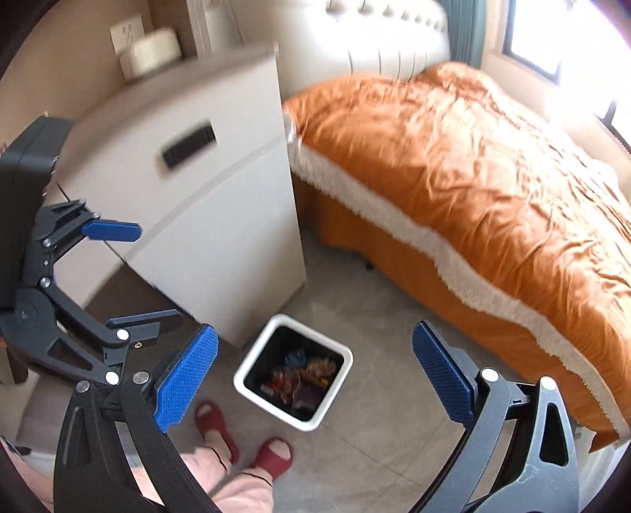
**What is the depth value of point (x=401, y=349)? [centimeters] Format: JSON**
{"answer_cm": 75.9}

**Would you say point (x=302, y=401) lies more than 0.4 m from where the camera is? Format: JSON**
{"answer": true}

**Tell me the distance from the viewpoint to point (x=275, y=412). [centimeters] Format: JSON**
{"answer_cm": 43.1}

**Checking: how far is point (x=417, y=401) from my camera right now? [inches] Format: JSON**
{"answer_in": 25.6}

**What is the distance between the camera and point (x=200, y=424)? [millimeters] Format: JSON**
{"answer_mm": 600}

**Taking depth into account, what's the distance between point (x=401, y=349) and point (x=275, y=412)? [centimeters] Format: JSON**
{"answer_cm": 50.4}

